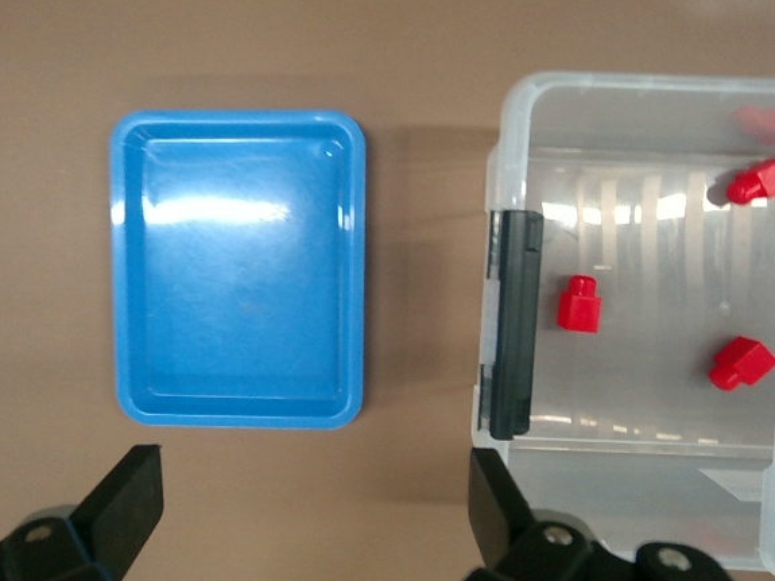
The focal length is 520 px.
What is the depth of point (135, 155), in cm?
55.2
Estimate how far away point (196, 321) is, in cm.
58.0
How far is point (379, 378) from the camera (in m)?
0.58
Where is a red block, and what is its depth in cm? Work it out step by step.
Pixel: (578, 305)
Opposite edges: (577, 332), (582, 275)
Span in pixels = √((582 − 577)² + (332 − 275)²) = 57 px
Real span ≈ 5.8 cm
Depth = focal length × real span / span in pixels = 520 × 5.8 / 57 = 52.9 cm
